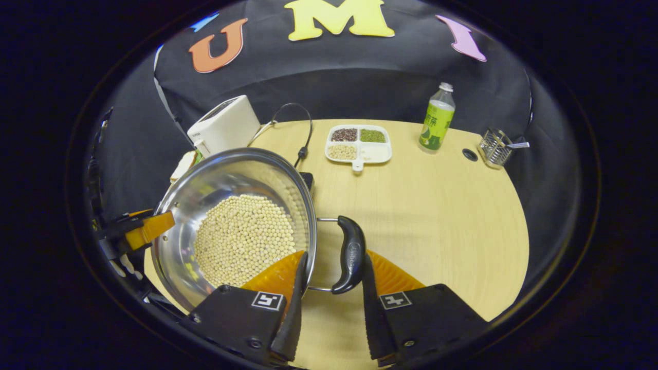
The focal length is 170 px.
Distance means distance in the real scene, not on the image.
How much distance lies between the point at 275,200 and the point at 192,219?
0.17 metres

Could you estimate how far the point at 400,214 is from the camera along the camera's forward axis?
0.925 feet

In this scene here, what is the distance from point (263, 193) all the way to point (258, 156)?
66mm

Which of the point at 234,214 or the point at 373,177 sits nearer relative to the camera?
the point at 234,214

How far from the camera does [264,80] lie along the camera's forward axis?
448mm

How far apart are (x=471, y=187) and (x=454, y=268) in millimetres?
222

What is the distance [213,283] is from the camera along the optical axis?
6.05 inches

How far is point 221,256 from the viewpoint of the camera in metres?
0.18

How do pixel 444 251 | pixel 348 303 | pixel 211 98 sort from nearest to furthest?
pixel 348 303
pixel 444 251
pixel 211 98

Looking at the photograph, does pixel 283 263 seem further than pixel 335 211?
No

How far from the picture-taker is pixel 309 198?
6.05 inches

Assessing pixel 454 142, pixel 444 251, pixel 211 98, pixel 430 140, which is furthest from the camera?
pixel 211 98

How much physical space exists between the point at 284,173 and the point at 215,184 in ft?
0.47

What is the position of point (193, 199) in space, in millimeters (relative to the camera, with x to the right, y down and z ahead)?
(-235, 19, 209)

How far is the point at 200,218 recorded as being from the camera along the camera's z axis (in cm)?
21.6

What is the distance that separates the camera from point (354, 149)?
379 millimetres

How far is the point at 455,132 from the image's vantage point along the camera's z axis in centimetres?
42.6

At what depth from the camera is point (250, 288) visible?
7.4cm

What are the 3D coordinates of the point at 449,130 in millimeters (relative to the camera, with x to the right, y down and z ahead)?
(414, -234, 433)

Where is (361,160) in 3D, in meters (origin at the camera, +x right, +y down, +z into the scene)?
(0.068, -0.071, 0.354)

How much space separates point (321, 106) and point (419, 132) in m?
0.36

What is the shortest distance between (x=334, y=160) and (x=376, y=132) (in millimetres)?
163

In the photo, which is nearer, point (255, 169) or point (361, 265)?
point (361, 265)
